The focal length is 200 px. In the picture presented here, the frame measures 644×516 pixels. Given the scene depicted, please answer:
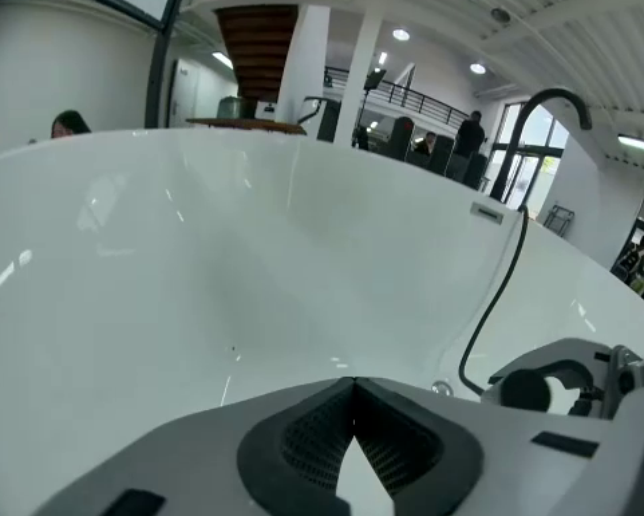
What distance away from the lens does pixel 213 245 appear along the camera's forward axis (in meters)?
0.401

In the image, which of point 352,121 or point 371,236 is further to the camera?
point 352,121

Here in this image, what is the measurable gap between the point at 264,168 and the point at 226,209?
10.9 centimetres

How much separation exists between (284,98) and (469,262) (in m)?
3.186

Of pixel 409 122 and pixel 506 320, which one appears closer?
pixel 409 122

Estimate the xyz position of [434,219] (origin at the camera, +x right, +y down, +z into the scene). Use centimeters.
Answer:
(24.2, -9.0, 39.7)

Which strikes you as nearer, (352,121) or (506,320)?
(506,320)

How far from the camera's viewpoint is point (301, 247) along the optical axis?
1.389ft

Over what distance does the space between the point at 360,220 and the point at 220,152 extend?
1.034 ft

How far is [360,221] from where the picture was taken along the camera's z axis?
406 millimetres

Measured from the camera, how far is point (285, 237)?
417 millimetres

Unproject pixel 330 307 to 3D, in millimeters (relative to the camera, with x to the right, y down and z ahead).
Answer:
(17, 113, 450)

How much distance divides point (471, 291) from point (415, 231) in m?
0.248

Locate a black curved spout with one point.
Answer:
[550, 94]

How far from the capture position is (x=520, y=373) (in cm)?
10.6

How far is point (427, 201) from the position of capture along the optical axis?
0.386 meters

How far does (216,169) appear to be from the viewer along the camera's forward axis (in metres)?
0.377

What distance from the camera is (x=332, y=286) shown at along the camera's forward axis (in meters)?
0.443
